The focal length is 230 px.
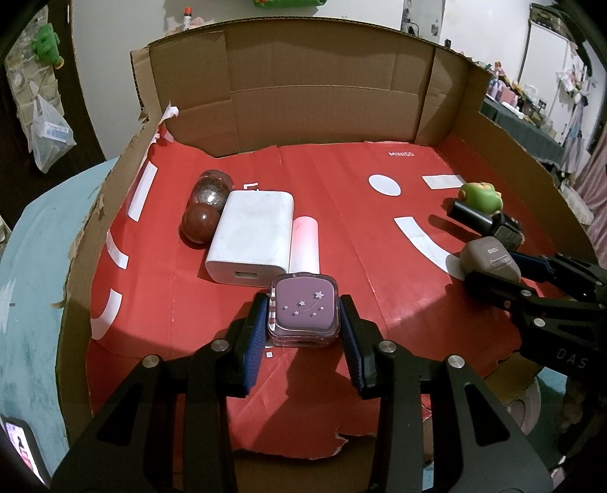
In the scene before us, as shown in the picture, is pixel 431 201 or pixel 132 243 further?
pixel 431 201

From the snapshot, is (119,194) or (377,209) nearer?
(119,194)

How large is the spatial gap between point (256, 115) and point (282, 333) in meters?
0.193

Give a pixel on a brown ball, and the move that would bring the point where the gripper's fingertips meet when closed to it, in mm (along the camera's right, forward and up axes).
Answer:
[200,222], offset (-63, 6, 47)

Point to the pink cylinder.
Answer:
[304, 243]

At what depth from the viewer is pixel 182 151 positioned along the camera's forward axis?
0.185m

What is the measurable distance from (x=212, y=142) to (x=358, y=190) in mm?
150

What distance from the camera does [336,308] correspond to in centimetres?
10.9

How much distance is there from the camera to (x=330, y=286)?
0.377ft

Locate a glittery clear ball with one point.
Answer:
[211,193]

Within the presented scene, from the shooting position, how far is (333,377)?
0.341 feet

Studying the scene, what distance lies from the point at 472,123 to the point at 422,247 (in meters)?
0.207

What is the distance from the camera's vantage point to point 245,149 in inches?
8.87

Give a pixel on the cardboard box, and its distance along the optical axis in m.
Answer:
[323,91], 0.192 m

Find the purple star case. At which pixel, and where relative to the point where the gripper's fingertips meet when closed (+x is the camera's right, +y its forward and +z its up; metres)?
(304, 309), offset (0.002, -0.023, 0.003)

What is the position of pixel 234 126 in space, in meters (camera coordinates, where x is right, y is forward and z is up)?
(-0.065, 0.203, 0.113)

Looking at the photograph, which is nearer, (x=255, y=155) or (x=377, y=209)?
(x=377, y=209)

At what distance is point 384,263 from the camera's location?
5.82 inches

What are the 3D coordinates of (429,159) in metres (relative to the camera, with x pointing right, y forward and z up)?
(0.156, 0.242, 0.101)

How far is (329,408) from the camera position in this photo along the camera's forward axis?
0.305 ft

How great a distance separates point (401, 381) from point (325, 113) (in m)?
0.233

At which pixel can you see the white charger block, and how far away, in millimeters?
[252, 239], 126 millimeters

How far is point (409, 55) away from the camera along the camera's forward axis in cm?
16.4
